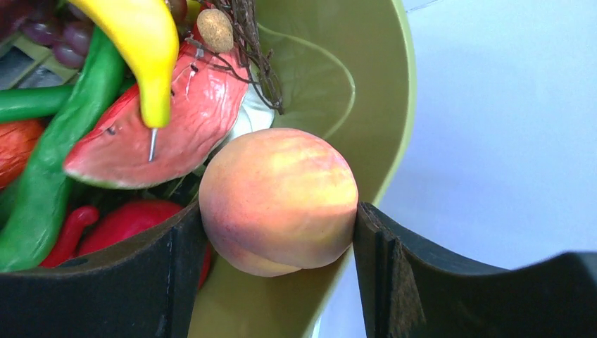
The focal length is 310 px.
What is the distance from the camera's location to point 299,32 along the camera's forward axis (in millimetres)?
206

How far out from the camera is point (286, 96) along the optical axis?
24.8 centimetres

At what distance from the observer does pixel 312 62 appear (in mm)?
212

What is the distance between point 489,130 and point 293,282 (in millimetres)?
239

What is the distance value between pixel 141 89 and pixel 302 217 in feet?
0.354

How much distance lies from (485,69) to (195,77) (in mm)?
272

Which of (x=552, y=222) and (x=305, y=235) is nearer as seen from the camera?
(x=305, y=235)

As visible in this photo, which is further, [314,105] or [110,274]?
[314,105]

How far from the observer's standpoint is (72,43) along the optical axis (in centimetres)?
17.0

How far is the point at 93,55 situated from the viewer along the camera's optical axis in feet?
0.515

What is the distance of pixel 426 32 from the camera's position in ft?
1.164

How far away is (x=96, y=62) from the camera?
0.156m

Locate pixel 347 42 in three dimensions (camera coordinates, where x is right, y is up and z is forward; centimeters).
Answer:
(2.9, 7.8, 18.4)

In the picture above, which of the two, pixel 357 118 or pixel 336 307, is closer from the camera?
pixel 357 118

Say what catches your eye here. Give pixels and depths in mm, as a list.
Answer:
- banana (140,49): 142 mm
- watermelon slice (176,120): 179 mm
- peach (277,201): 110 mm

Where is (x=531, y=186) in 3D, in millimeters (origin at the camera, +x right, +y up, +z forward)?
(194, -12, 251)

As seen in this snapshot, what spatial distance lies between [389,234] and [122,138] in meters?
0.139

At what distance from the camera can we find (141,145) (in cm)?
16.4
